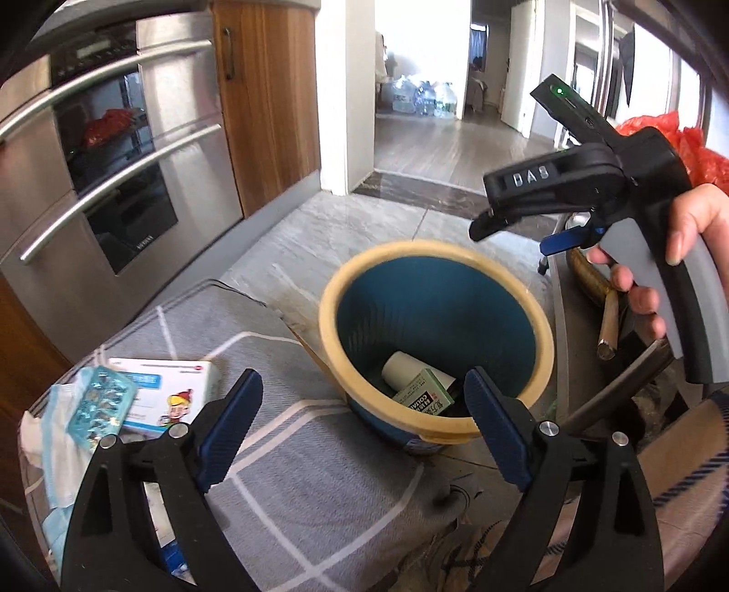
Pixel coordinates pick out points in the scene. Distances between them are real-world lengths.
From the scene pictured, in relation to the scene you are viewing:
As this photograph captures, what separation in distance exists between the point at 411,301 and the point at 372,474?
0.269 meters

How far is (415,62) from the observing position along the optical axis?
2358mm

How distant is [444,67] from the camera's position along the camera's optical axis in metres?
2.267

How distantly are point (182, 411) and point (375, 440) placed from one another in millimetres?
197

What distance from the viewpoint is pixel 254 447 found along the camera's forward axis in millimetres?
218

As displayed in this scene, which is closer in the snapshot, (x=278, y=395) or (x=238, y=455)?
(x=238, y=455)

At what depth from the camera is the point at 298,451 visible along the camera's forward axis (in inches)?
8.57

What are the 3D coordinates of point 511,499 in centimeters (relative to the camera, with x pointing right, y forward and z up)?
(25.9, 33.7, -34.6)

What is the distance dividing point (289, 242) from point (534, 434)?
2.750 ft

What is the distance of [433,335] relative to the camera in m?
0.460

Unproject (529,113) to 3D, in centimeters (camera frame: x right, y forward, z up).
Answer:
(192.4, 223.2, 211.6)

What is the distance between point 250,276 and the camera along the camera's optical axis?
724 millimetres

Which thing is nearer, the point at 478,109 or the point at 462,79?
the point at 462,79

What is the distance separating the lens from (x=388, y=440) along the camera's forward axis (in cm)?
29.4

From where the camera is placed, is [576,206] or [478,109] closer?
[576,206]

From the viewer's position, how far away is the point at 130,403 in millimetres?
201

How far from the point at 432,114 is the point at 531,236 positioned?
261.3cm

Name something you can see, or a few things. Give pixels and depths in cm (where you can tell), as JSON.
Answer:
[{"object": "white medicine box", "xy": [172, 392], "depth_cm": 22.1}, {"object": "small green box", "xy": [423, 396], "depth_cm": 39.7}, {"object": "face mask", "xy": [50, 436]}, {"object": "blister pack", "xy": [100, 405]}, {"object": "red plastic bag", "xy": [693, 145]}, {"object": "wooden cabinet", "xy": [269, 99], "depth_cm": 61.6}]
